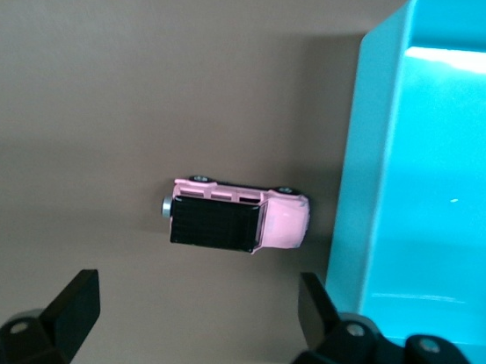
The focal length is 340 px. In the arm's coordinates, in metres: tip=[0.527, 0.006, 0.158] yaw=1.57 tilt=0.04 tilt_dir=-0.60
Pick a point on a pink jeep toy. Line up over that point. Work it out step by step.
Pink jeep toy: pixel (211, 214)
Going straight down, the gripper lands at: (213, 206)
Gap right in the image ≈ -0.002 m
Gap up in the image ≈ -0.007 m
Image right, in the arm's axes = (cos(yaw), sin(yaw)) = (cos(1.57), sin(1.57)) = (0.001, 1.000)
Image up, in the arm's axes = (-sin(yaw), cos(yaw)) = (-1.000, 0.001)
Move = gap right × image right + gap up × image up = -0.002 × (0.001, 1.000) + (-0.007) × (-1.000, 0.001) = (0.007, -0.002) m
New position = tip + move = (0.527, 0.006) + (0.007, -0.002) = (0.534, 0.004) m
Length of the move = √(0.007² + (-0.002)²) = 0.007 m
Lined up to begin with (within 0.02 m)? 0.007 < 0.02, so yes
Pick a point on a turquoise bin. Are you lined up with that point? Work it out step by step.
Turquoise bin: pixel (417, 256)
Going straight down, the gripper lands at: (213, 206)
Gap right in the image ≈ 0.195 m
Gap up in the image ≈ -0.066 m
Image right, in the arm's axes = (cos(yaw), sin(yaw)) = (cos(1.57), sin(1.57)) = (0.001, 1.000)
Image up, in the arm's axes = (-sin(yaw), cos(yaw)) = (-1.000, 0.001)
Move = gap right × image right + gap up × image up = 0.195 × (0.001, 1.000) + (-0.066) × (-1.000, 0.001) = (0.066, 0.195) m
New position = tip + move = (0.527, 0.006) + (0.066, 0.195) = (0.593, 0.201) m
Length of the move = √(0.066² + 0.195²) = 0.206 m
Lined up (within 0.02 m)? 0.206 ≥ 0.02, so no
